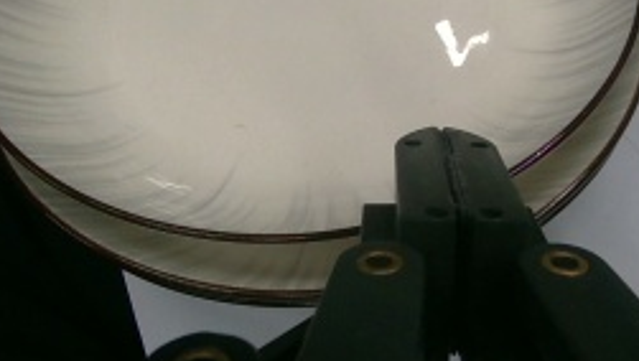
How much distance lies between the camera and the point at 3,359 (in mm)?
218

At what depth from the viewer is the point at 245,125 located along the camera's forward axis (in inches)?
6.95

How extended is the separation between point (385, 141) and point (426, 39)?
0.04 m

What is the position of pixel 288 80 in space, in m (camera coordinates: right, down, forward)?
(-0.009, -0.033, 0.183)

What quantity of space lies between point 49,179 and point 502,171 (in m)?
0.10

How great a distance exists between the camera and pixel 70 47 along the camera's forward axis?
180 millimetres

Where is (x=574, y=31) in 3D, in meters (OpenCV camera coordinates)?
(0.077, -0.045, 0.158)

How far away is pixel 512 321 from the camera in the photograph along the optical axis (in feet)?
0.24

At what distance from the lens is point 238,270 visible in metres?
0.12

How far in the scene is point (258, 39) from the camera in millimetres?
191

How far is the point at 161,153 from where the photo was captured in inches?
6.75

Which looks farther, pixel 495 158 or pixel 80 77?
pixel 80 77

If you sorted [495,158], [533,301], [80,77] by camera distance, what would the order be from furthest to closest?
1. [80,77]
2. [495,158]
3. [533,301]

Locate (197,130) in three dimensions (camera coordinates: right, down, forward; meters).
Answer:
(-0.037, -0.015, 0.177)

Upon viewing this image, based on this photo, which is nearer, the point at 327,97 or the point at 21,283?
the point at 327,97

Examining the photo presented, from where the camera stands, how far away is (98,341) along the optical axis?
22.4 cm

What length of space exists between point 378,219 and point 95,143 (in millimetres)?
105

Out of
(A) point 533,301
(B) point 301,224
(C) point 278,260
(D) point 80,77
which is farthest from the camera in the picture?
(D) point 80,77

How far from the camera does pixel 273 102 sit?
0.589ft

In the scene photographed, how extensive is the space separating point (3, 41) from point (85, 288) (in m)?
0.11

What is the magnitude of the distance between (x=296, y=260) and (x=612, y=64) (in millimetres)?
93

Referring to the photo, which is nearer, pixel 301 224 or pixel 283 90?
pixel 301 224

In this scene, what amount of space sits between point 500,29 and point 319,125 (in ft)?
0.23
